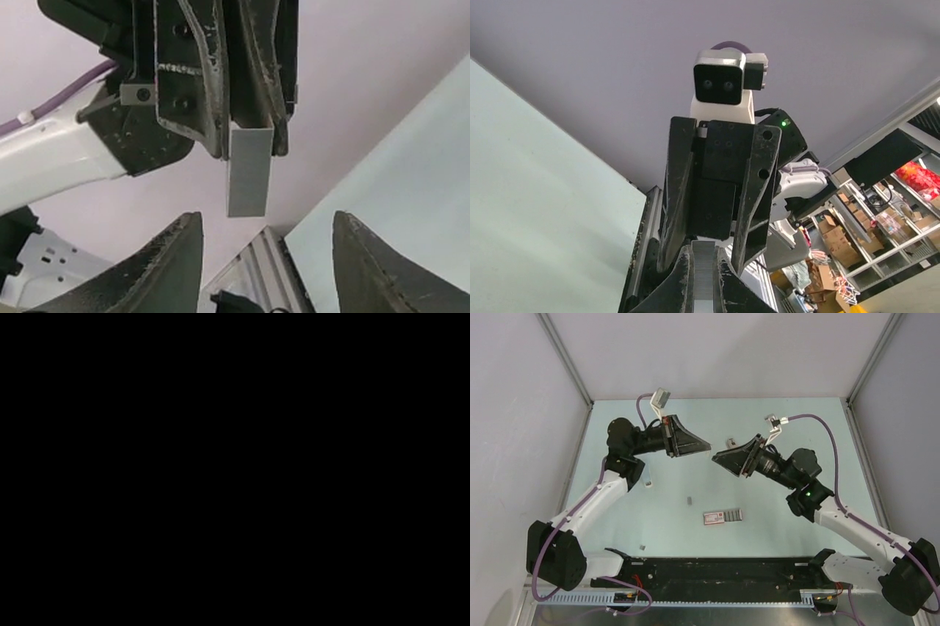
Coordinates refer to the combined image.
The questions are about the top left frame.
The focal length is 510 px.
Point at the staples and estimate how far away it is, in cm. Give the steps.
Position in the image: (250, 171)
Endpoints: (229, 171), (269, 174)
Apparent size = sqrt((269 - 229)^2 + (174 - 171)^2) = 40 px
Actual size: about 1.3 cm
Distance from the camera = focal length * actual size / apparent size = 510 * 1.3 / 40 = 16.6 cm
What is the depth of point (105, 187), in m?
0.772
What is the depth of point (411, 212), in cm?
61.3
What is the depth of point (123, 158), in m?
0.345
